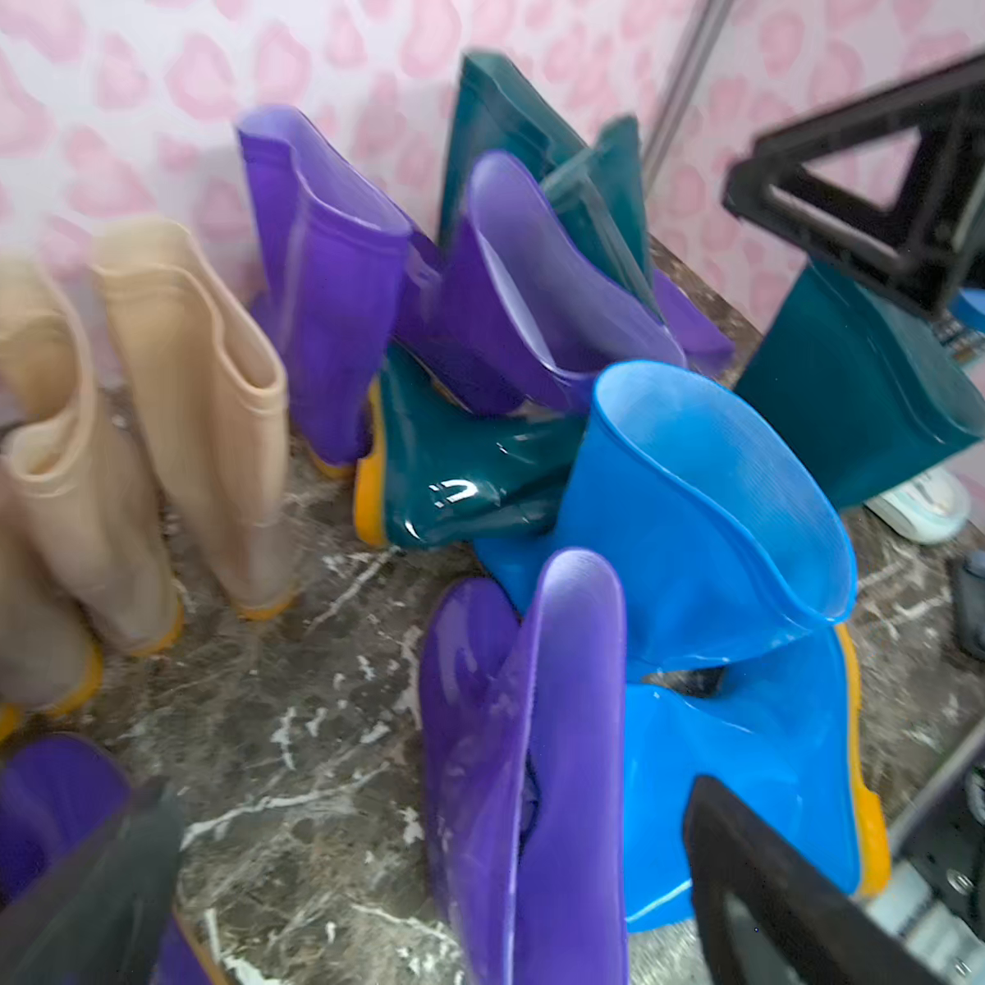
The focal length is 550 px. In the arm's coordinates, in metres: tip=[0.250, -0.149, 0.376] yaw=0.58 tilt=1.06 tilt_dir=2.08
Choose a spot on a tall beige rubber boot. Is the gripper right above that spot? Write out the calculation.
Tall beige rubber boot: pixel (148, 248)
Spot straight below the gripper: (368, 861)
Error right in the image ≈ -0.148 m
Error up in the image ≈ 0.273 m
Image right, in the arm's axes = (cos(yaw), sin(yaw)) = (cos(0.58), sin(0.58)) = (0.836, 0.548)
Image up, in the arm's axes = (-sin(yaw), cos(yaw)) = (-0.548, 0.836)
Move = error right × image right + error up × image up = -0.148 × (0.836, 0.548) + 0.273 × (-0.548, 0.836) = (-0.273, 0.147) m
New position = tip + move = (0.250, -0.149) + (-0.273, 0.147) = (-0.023, -0.002) m
Distance to move = √((-0.273)² + 0.147²) = 0.310 m
Lined up (within 0.02 m)? 0.310 ≥ 0.02, so no
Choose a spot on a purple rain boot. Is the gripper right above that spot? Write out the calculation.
Purple rain boot: pixel (334, 231)
Spot straight below the gripper: (368, 861)
Error right in the image ≈ -0.045 m
Error up in the image ≈ 0.303 m
Image right, in the arm's axes = (cos(yaw), sin(yaw)) = (cos(0.58), sin(0.58)) = (0.836, 0.548)
Image up, in the arm's axes = (-sin(yaw), cos(yaw)) = (-0.548, 0.836)
Move = error right × image right + error up × image up = -0.045 × (0.836, 0.548) + 0.303 × (-0.548, 0.836) = (-0.204, 0.229) m
New position = tip + move = (0.250, -0.149) + (-0.204, 0.229) = (0.046, 0.080) m
Distance to move = √((-0.204)² + 0.229²) = 0.307 m
Lined up (within 0.02 m)? 0.307 ≥ 0.02, so no
